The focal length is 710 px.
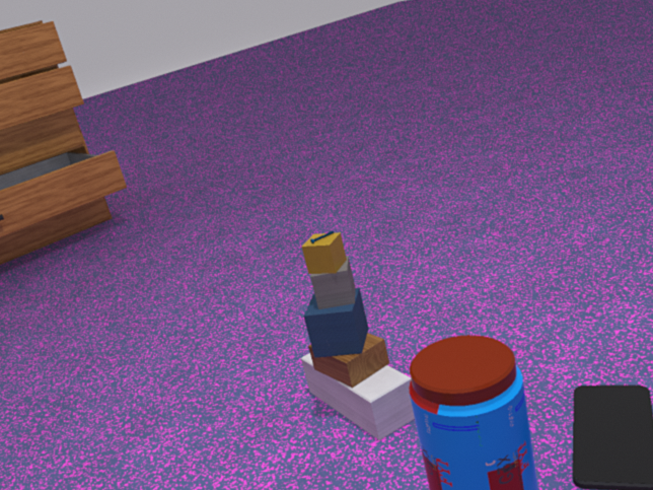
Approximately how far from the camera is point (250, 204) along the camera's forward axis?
1.581m

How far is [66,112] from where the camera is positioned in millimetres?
1615

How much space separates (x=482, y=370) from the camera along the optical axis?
0.539 metres

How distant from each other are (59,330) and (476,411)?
83.9 centimetres

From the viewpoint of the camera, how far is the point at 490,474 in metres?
0.543

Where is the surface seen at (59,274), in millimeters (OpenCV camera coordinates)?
(-538, 59, 1427)

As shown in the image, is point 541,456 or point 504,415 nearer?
point 504,415

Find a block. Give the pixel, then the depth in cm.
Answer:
(337, 328), 71.5 cm

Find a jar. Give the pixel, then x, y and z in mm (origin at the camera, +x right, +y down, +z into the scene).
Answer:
(475, 433), at (110, 140, 530)

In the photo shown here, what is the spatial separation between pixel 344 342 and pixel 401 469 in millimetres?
134

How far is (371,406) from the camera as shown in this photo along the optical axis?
0.697 meters

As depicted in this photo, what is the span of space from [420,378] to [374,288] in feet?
1.632

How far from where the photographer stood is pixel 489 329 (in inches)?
34.13

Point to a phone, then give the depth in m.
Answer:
(614, 439), 0.631 m

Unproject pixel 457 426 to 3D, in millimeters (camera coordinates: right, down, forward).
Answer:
(97, 135, 530)

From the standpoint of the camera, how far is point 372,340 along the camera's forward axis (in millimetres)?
742

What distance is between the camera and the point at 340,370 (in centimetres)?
72.9

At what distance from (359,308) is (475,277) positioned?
32.0 centimetres
